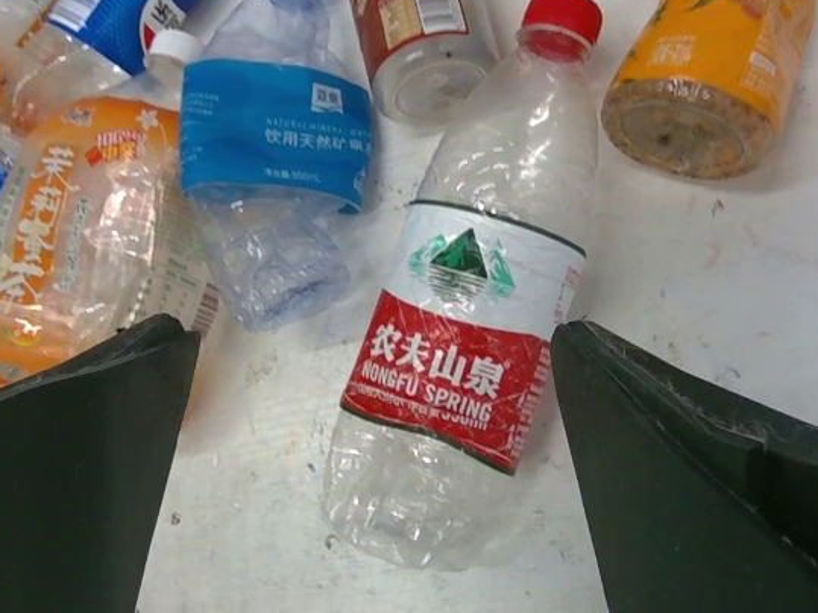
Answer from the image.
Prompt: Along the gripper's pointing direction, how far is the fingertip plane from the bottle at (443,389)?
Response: 2.5 centimetres

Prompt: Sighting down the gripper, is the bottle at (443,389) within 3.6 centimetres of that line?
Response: nope

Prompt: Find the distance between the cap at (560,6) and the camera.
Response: 25.9 centimetres

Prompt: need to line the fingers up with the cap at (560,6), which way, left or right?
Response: right

